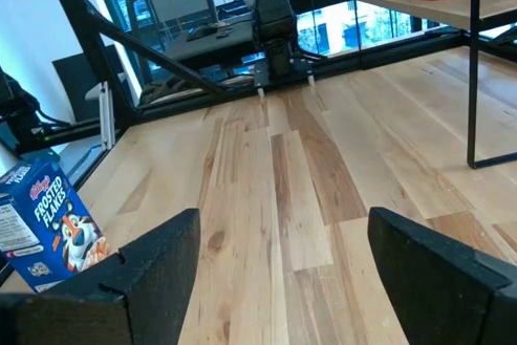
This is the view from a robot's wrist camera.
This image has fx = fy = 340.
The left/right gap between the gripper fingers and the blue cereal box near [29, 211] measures 20.1 centimeters to the left.
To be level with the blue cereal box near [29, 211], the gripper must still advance 15.4 centimeters.
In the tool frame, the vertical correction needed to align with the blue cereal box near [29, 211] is 8.2 centimeters down.
